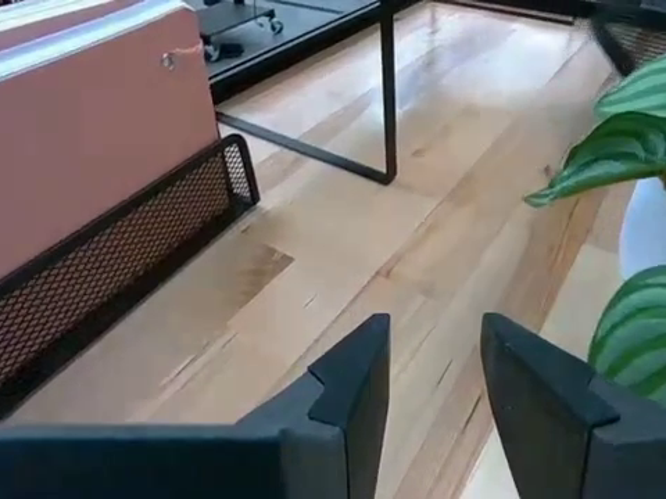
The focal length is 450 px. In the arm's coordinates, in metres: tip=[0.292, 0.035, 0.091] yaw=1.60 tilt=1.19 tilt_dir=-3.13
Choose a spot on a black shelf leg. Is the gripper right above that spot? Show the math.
Black shelf leg: pixel (387, 83)
Going straight down, the gripper lands at: (411, 492)
Offset right in the picture: about -0.015 m
Offset up in the picture: about 0.213 m
Picture right, in the arm's axes = (cos(yaw), sin(yaw)) = (cos(1.60), sin(1.60)) = (-0.029, 1.000)
Picture up, in the arm's axes = (-sin(yaw), cos(yaw)) = (-1.000, -0.029)
Move = offset right * picture right + offset up * picture up = -0.015 * (-0.029, 1.000) + 0.213 * (-1.000, -0.029) = (-0.213, -0.021) m
Target = tip + move = (0.292, 0.035) + (-0.213, -0.021) = (0.079, 0.014) m
Distance to move = sqrt((-0.213)^2 + (-0.021)^2) = 0.214 m
Lined up (within 0.02 m)? 0.214 >= 0.02, so no
